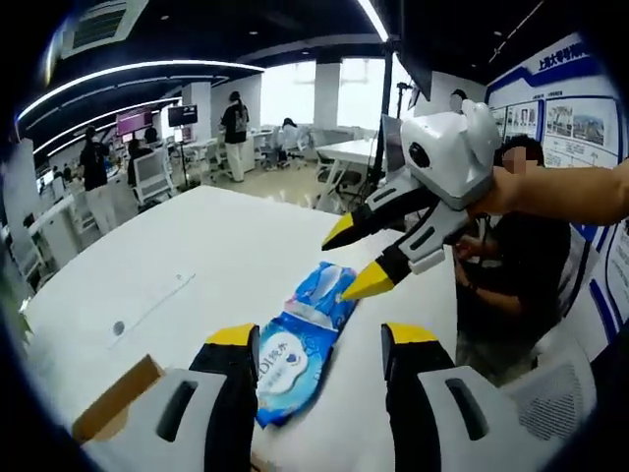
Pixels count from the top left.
The z-distance from the camera to the spot at 293,58 is thirteen feet.
The distance between the camera and the spot at 306,180 comes out to eleven feet.
The z-distance from the camera to the spot at 246,69 is thirteen feet.
Of the pair the spot at 478,141 and the spot at 202,283, the one farther out is the spot at 202,283.
Between the spot at 216,260 and the spot at 352,138, the one that comes first in depth is the spot at 216,260.
The 3D distance between the spot at 478,141 and the spot at 352,138 comes to fifteen feet.
